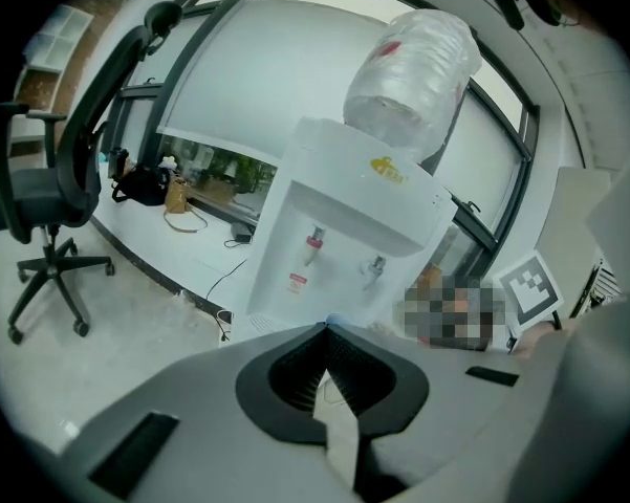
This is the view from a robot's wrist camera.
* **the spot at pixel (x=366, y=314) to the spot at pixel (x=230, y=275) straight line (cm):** 56.4
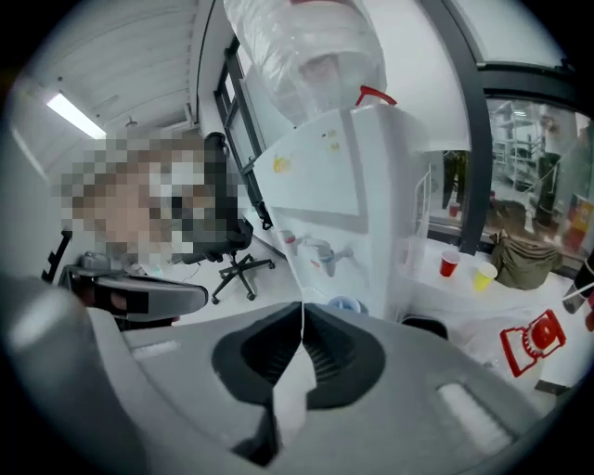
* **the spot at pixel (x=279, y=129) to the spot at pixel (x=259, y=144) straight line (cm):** 41.2
